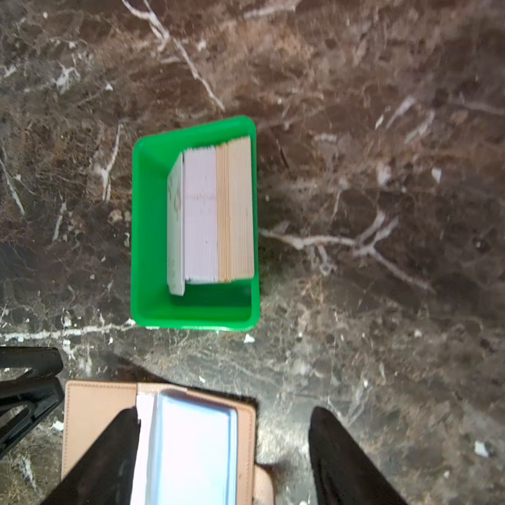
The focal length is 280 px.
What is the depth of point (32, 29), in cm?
32.3
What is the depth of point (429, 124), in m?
0.185
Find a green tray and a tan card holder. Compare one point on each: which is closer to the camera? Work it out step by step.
Green tray: pixel (212, 306), depth ≈ 22.0 cm
Tan card holder: pixel (94, 400), depth ≈ 24.2 cm
Compare the depths: 22.0 < 24.2
Answer: green tray
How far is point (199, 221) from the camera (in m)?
0.189
